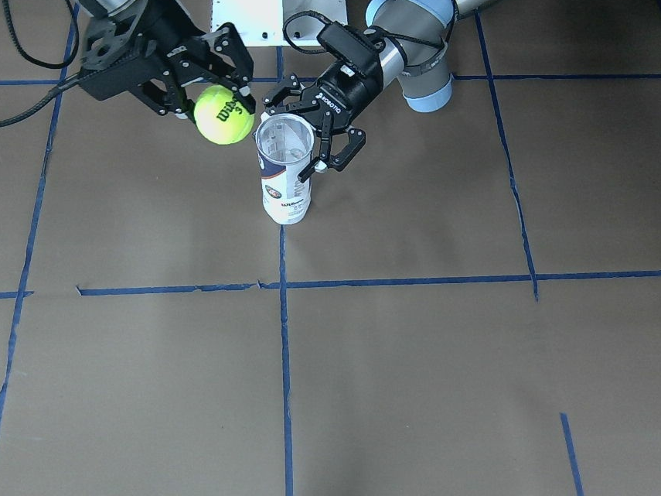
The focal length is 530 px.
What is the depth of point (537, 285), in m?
0.851
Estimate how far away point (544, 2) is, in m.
1.114
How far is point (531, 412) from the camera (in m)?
0.769
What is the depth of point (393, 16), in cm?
71.9
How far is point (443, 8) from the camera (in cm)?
72.8
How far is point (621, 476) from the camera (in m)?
0.745
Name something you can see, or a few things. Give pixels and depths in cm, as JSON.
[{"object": "clear tennis ball can", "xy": [284, 142], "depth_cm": 77.2}]
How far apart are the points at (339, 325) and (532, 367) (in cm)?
29.6
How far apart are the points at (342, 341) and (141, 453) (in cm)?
31.9
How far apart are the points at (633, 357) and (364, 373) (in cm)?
41.1
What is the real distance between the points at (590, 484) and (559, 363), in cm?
16.4
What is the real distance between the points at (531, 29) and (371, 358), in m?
0.738
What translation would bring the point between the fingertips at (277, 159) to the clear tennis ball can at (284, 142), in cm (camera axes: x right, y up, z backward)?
0.6, 3.0, -5.2
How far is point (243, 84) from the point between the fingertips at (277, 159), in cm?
14.6
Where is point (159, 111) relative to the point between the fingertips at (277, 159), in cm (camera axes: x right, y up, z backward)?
-12.6, 4.1, 11.0
